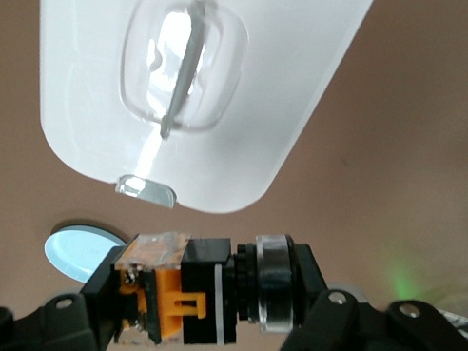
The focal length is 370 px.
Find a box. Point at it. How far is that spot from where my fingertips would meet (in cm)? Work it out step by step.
Where the fingertips would meet: pixel (209, 259), depth ~ 16.4 cm
Box: pixel (289, 9), depth ~ 27.1 cm
Ahead = object depth - fingertip depth = 27.1 - 16.4 = 10.7 cm
Right of the fingertips ~ 5.2 cm
Down from the fingertips ~ -14.5 cm
Total distance = sqrt(ahead**2 + right**2 + down**2) = sqrt(10.7**2 + 5.2**2 + (-14.5)**2) = 18.8 cm
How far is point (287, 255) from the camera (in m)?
0.134
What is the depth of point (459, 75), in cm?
44.9
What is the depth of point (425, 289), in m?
0.717
